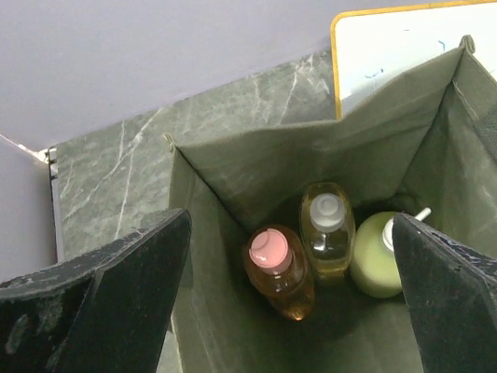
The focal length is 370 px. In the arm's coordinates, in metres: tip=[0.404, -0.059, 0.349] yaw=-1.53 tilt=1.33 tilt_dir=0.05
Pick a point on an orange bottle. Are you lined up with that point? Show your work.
Orange bottle: pixel (277, 268)
Spot straight below the gripper: (320, 308)
Offset right in the image: about -0.028 m
Offset up in the image: about 0.010 m
Image right, in the arm's axes = (cos(yaw), sin(yaw)) = (cos(-1.53), sin(-1.53)) = (0.041, -0.999)
Image up, in the arm's axes = (-sin(yaw), cos(yaw)) = (0.999, 0.041)
Move = offset right * image right + offset up * image up = -0.028 * (0.041, -0.999) + 0.010 * (0.999, 0.041) = (0.009, 0.028) m
Goal = tip + move = (0.404, -0.059) + (0.009, 0.028) = (0.413, -0.031) m
Distance to move = sqrt(0.009^2 + 0.028^2) = 0.029 m
Lined up (within 0.02 m)? 0.029 >= 0.02, so no
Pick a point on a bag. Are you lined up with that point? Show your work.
Bag: pixel (440, 140)
Spot straight below the gripper: (320, 308)
Offset right in the image: about 0.107 m
Offset up in the image: about 0.107 m
Image right, in the arm's axes = (cos(yaw), sin(yaw)) = (cos(-1.53), sin(-1.53)) = (0.041, -0.999)
Image up, in the arm's axes = (-sin(yaw), cos(yaw)) = (0.999, 0.041)
Move = offset right * image right + offset up * image up = 0.107 * (0.041, -0.999) + 0.107 * (0.999, 0.041) = (0.111, -0.103) m
Goal = tip + move = (0.404, -0.059) + (0.111, -0.103) = (0.515, -0.162) m
Distance to move = sqrt(0.111^2 + (-0.103)^2) = 0.151 m
Lined up (within 0.02 m)? 0.151 >= 0.02, so no
